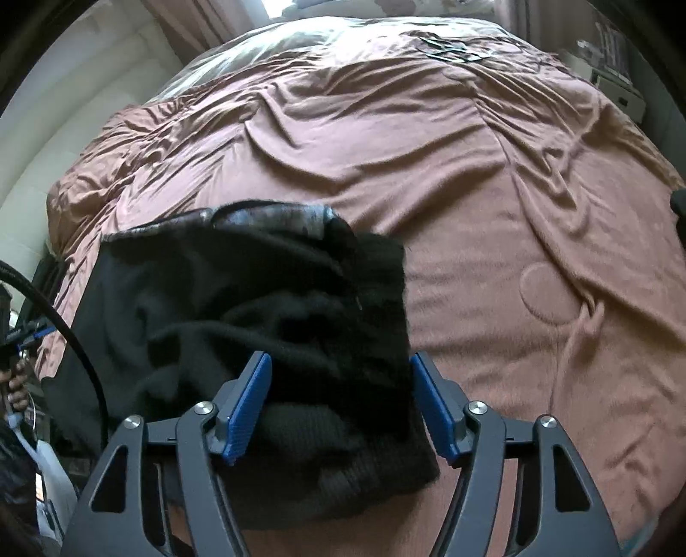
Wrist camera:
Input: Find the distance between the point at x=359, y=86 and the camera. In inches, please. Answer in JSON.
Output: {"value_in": 13.4}
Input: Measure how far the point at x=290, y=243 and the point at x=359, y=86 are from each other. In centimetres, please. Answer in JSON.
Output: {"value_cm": 35.7}
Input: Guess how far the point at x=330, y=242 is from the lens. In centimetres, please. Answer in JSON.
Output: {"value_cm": 15.3}
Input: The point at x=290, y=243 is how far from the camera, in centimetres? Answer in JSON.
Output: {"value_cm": 15.7}
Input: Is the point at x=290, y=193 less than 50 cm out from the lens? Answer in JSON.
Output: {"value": true}
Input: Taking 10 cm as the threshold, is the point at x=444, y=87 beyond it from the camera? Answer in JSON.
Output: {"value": true}
